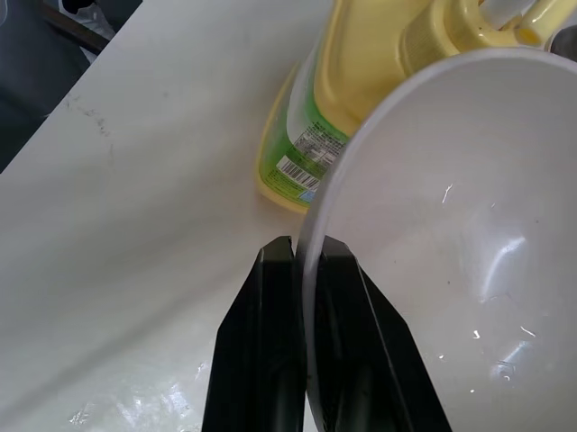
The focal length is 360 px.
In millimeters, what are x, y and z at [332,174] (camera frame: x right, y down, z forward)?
(11, -9, 81)

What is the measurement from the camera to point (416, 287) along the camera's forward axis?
137mm

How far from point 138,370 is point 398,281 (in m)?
0.20

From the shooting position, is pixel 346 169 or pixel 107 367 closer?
pixel 346 169

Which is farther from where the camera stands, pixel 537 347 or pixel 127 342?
pixel 127 342

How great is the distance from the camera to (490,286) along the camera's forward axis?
0.471ft

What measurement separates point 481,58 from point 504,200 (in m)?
0.07

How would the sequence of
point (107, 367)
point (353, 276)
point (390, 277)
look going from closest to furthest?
point (353, 276)
point (390, 277)
point (107, 367)

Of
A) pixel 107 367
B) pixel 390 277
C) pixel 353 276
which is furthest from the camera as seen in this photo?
pixel 107 367

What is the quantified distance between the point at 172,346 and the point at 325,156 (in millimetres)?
176

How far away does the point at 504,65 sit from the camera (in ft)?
0.29

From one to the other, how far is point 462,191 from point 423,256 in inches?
1.16

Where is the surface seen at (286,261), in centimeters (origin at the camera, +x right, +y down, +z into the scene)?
(0.1, 1.0, 7.5)

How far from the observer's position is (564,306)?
0.14 meters

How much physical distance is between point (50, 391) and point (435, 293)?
244 mm

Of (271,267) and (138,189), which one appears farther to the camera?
(138,189)

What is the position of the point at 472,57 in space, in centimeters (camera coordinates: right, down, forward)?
(4.6, -3.9, 8.6)

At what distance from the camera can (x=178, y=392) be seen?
248 millimetres

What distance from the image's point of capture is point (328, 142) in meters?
0.16

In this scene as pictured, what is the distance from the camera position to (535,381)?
13.9 cm

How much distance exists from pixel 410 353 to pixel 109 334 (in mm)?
238

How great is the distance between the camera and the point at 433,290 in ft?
0.46

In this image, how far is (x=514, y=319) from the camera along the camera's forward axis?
0.469 ft
